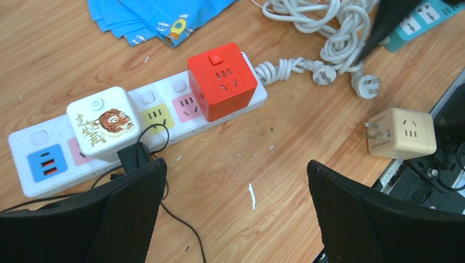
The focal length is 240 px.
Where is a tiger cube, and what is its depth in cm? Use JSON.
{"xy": [103, 115], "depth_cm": 22.2}
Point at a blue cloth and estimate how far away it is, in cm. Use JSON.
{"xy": [173, 17], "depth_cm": 34.6}
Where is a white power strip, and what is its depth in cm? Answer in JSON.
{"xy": [47, 139], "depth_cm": 26.5}
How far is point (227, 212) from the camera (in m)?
0.297
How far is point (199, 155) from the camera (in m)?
0.312
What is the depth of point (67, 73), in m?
0.320
